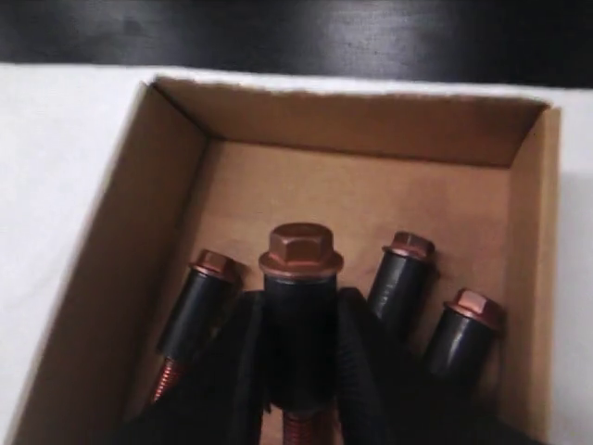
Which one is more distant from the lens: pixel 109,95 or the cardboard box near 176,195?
pixel 109,95
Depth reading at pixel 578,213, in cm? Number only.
18.1
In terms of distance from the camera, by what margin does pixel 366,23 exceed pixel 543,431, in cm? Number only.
12.7
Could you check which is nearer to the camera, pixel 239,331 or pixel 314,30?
pixel 239,331
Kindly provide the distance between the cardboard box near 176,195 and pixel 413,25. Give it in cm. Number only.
14.8
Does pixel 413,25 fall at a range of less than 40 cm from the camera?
yep
